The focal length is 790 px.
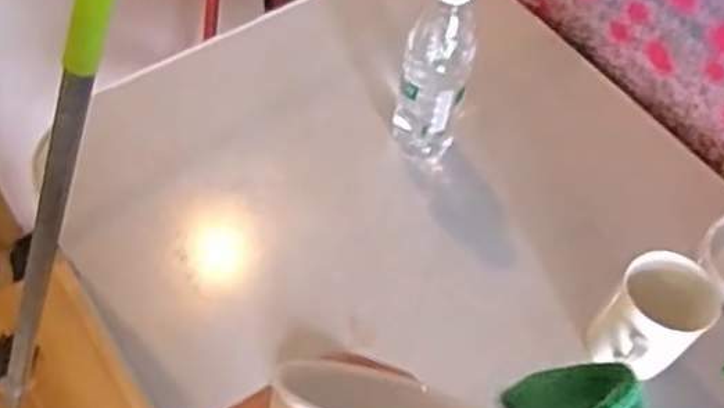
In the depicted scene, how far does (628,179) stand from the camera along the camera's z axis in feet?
2.469

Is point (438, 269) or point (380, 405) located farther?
point (438, 269)

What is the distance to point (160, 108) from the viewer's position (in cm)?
74.9

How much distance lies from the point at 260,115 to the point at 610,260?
1.132 feet

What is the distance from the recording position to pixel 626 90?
815mm

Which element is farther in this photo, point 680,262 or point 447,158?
point 447,158

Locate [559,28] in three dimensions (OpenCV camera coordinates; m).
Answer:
(0.200, -0.179, 0.848)

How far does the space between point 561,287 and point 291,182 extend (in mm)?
255

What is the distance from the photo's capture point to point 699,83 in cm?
75.3

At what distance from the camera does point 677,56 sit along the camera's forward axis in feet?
2.484

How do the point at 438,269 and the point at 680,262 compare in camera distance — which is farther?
the point at 438,269

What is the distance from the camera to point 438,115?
694mm

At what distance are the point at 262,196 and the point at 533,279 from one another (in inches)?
9.89

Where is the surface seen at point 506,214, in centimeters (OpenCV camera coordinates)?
(12.9, 1.1, 73.6)

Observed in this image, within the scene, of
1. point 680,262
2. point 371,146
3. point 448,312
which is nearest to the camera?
point 680,262

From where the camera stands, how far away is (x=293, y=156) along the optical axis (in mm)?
745

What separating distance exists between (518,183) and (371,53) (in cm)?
19.6

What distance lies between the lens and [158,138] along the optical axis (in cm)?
73.8

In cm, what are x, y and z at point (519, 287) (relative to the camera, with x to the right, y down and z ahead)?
(13.3, 7.3, 69.2)

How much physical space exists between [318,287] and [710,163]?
391mm

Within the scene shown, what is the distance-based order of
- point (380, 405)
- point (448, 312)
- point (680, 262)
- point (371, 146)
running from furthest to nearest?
1. point (371, 146)
2. point (448, 312)
3. point (680, 262)
4. point (380, 405)

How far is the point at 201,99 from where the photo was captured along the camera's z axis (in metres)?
0.762

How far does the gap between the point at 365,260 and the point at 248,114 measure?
0.628ft
